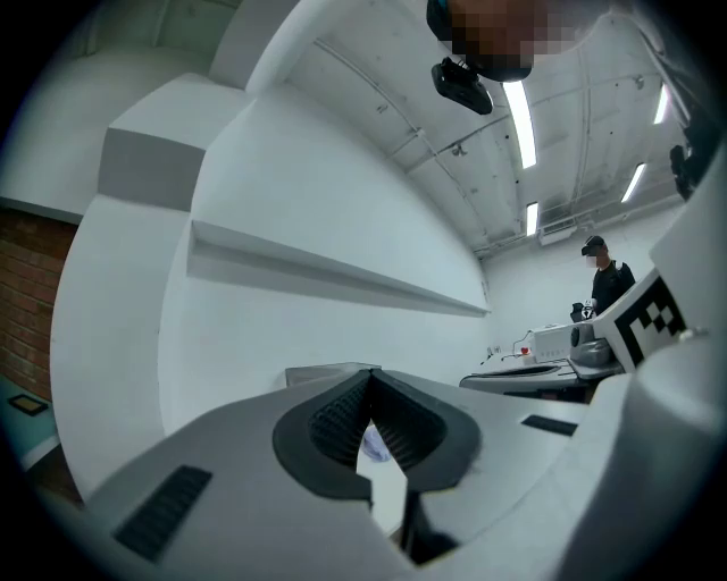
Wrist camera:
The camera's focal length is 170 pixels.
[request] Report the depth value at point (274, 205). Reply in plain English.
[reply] The z-distance from the camera to point (274, 205) is 629 millimetres.
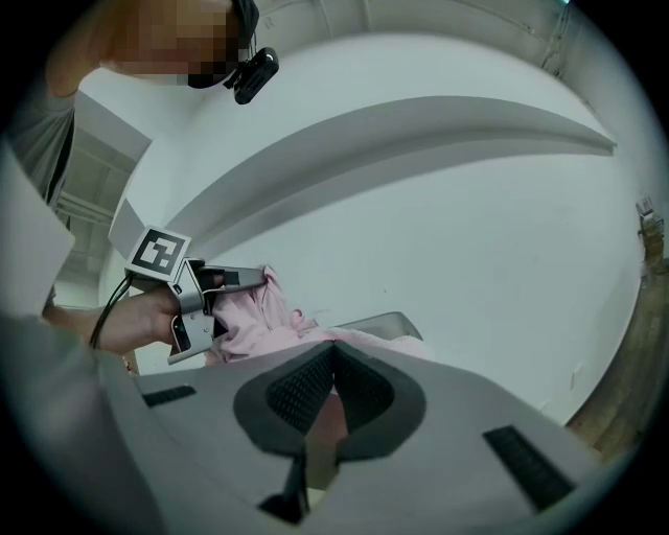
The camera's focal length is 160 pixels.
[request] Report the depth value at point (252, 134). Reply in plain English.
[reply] The z-distance from the camera to point (252, 134) is 376 millimetres.
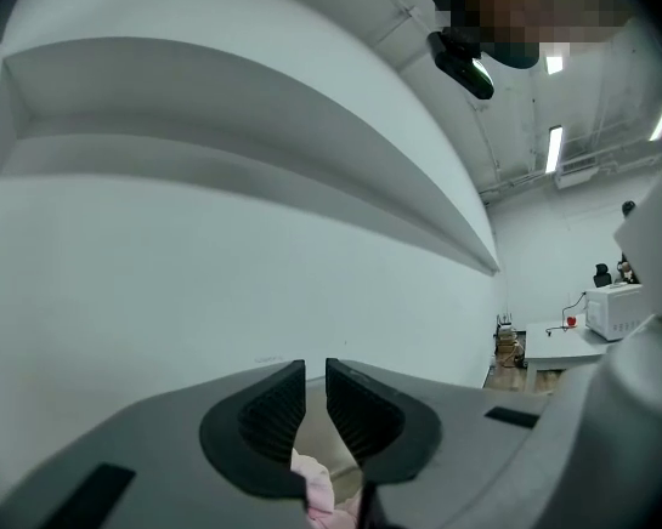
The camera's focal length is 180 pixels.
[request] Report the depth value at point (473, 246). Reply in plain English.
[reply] The z-distance from the camera to point (473, 246) is 1306 millimetres.
